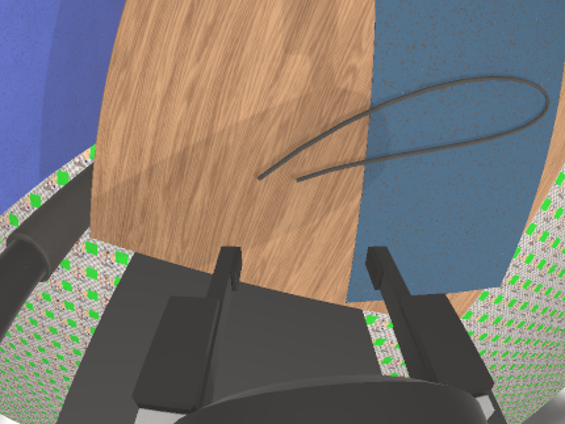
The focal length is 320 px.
depth from camera for pixel column 132, row 247
(in inches) Answer in JSON. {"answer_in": 15.2}
Depth reading at pixel column 13, row 172? (in inches) Answer in JSON. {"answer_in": 14.1}
From the camera, how far is pixel column 418, row 118? (in inches) Answer in JSON. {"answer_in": 12.7}
How far is pixel column 418, row 118 located from pixel column 288, row 365? (in inches) Answer in JSON. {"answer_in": 20.6}
In this image, which is closer: pixel column 57, row 339 or pixel column 174, row 88? Answer in JSON. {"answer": "pixel column 174, row 88"}
Depth-wise, which is further back, pixel column 288, row 365 or pixel column 393, row 362? Answer in JSON. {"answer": "pixel column 393, row 362"}
Give an estimate of the distance between pixel column 132, row 247 and pixel column 174, row 88. (in inches) Answer in JSON. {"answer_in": 8.3}
